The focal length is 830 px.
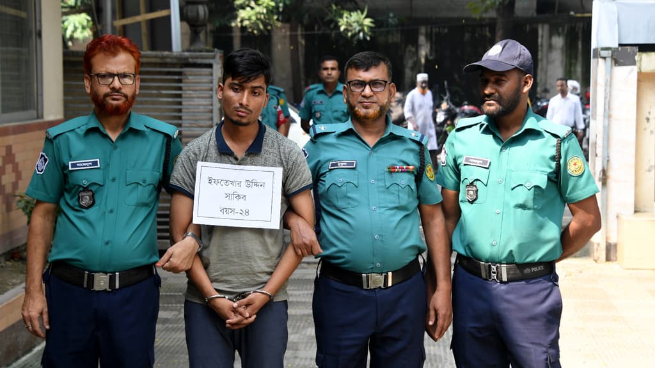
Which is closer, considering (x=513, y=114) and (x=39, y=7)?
(x=513, y=114)

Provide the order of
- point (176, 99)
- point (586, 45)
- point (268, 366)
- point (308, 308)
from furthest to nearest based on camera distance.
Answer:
point (586, 45)
point (176, 99)
point (308, 308)
point (268, 366)

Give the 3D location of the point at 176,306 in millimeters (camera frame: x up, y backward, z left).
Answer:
(-996, -6766, 1224)

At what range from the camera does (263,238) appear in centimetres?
342

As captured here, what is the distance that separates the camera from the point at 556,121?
45.7 ft

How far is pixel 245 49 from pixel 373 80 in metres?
0.62

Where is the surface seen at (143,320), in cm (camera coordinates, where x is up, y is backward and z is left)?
(-59, -362, 80)

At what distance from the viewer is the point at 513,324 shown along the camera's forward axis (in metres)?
3.69

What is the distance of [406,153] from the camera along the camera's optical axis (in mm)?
3805

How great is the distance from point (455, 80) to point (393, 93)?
53.4ft

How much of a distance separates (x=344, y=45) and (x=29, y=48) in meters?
13.0

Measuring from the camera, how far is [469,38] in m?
19.6

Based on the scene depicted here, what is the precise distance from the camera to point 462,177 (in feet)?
12.6

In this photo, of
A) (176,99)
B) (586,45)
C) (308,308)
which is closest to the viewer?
(308,308)

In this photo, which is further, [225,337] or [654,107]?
[654,107]

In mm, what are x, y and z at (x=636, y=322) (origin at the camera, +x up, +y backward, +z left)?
(-1061, -6352, -2360)

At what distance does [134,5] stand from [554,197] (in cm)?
830

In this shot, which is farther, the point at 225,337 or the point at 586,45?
the point at 586,45

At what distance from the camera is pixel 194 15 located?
8.69 meters

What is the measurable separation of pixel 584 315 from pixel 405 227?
3.39 m

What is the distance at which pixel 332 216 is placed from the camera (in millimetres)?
3754

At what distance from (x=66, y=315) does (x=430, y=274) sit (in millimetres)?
1644

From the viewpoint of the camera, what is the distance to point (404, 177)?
3.75m
